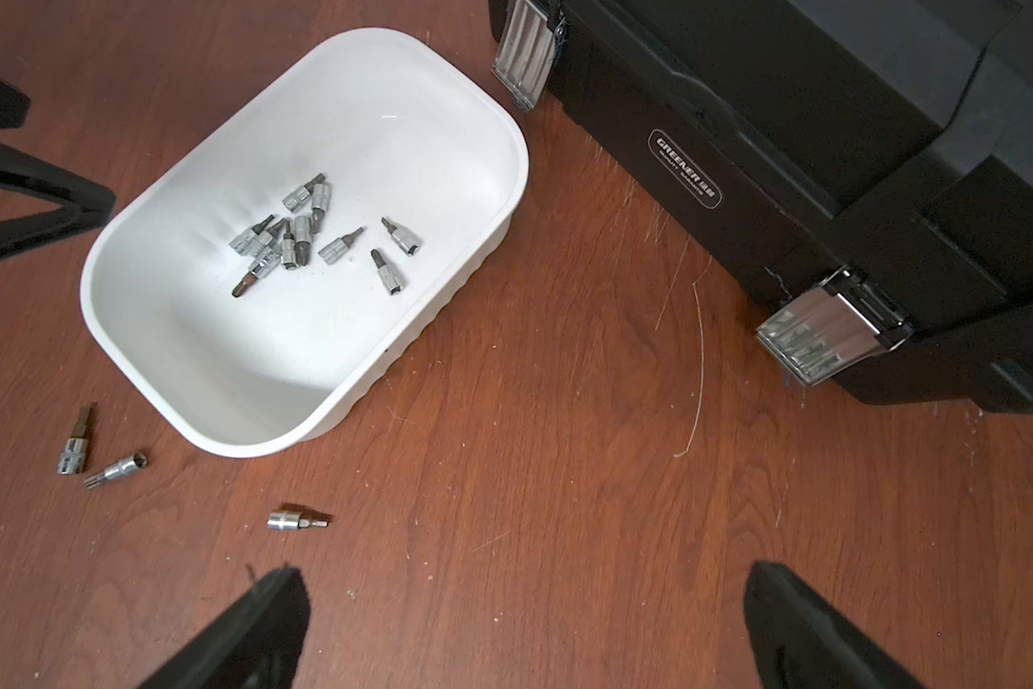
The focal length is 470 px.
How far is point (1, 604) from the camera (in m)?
0.263
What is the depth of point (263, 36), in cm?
37.3
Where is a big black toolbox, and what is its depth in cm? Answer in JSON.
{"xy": [809, 74], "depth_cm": 19.7}
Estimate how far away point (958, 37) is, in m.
0.168
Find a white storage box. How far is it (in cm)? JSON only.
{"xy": [253, 369], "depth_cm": 30.1}
